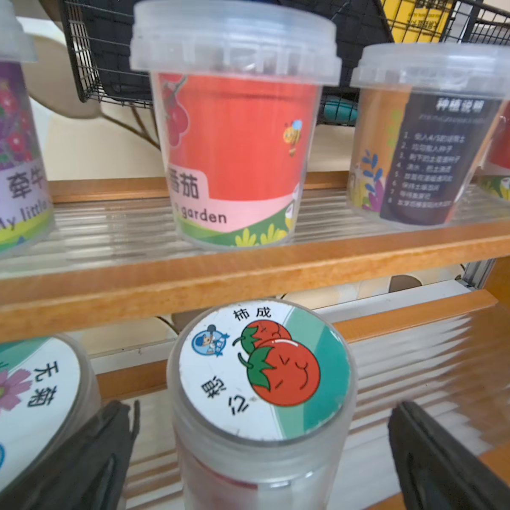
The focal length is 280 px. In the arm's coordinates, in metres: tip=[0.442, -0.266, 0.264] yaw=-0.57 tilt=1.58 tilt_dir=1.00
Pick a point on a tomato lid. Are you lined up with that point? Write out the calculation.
Tomato lid: pixel (261, 376)
Spot straight below the gripper: (261, 434)
Gap right in the picture ≈ 0.000 m
Gap up in the picture ≈ 0.022 m
Picture right, in the arm's axes = (cos(yaw), sin(yaw)) = (cos(-0.57), sin(-0.57)) = (0.842, -0.540)
Picture up, in the arm's axes = (-sin(yaw), cos(yaw)) = (0.540, 0.842)
Move = gap right × picture right + gap up × picture up = 0.000 × (0.842, -0.540) + 0.022 × (0.540, 0.842) = (0.012, 0.019) m
Goal = tip + move = (0.442, -0.266) + (0.012, 0.019) = (0.454, -0.247) m
Length of the move = √(0.012² + 0.019²) = 0.022 m
Lined up (within 0.02 m)? 0.022 ≥ 0.02, so no
